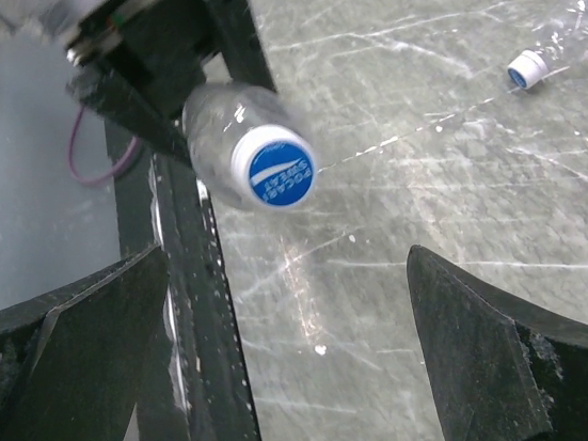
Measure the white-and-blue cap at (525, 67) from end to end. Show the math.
True size ≈ 2.9 cm
Edges: (517, 58), (537, 81)
Size in the image = √((537 - 517)² + (81 - 58)²) = 30 px
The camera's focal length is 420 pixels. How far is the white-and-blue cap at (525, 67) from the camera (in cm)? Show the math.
Depth = focal length × true size / size in the image = 420 × 2.9 / 30 = 40.6 cm
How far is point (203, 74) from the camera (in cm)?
25.8
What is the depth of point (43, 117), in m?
0.616
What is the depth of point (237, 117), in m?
0.179
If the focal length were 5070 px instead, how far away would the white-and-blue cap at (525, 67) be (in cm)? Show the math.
Depth = focal length × true size / size in the image = 5070 × 2.9 / 30 = 490.1 cm
